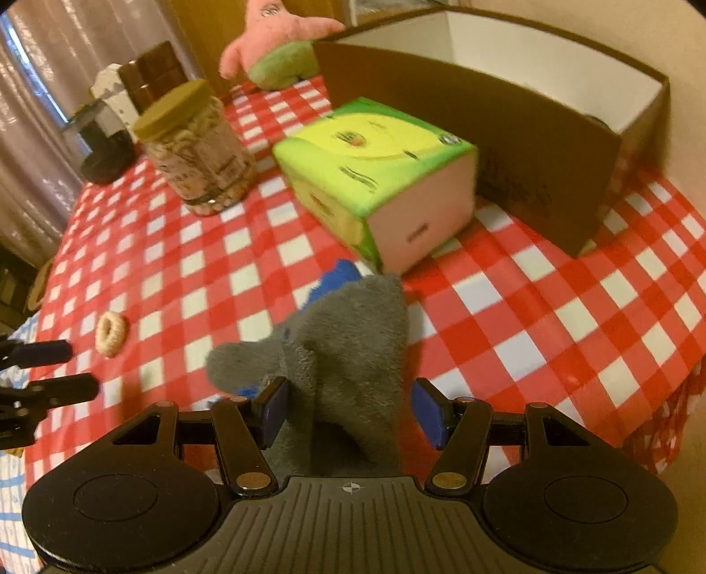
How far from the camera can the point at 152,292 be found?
1.018 ft

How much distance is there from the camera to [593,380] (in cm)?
17.3

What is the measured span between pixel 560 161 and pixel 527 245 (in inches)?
3.13

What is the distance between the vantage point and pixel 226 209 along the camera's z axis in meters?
0.358

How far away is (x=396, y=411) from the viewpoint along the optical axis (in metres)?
0.179

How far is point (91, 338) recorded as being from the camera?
0.966ft

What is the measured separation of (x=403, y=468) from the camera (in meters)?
0.175

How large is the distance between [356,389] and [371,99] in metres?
0.290

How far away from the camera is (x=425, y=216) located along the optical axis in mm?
218

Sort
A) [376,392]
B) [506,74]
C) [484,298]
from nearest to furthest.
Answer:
[376,392], [484,298], [506,74]

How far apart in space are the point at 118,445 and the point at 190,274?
27.8 cm

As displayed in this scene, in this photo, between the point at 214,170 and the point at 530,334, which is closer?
the point at 530,334

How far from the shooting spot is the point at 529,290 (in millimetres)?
221

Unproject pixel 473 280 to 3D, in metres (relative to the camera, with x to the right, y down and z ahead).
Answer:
(0.089, -0.005, 0.236)

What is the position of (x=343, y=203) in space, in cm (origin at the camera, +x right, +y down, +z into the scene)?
(-0.5, -5.1, 19.8)

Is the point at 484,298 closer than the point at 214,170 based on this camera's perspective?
Yes

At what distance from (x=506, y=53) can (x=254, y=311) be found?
18.62 inches

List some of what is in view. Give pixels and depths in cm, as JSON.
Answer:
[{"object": "brown box", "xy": [507, 138], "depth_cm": 21.0}, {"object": "crumpled grey-and-blue cloth", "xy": [351, 352], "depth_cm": 18.9}]
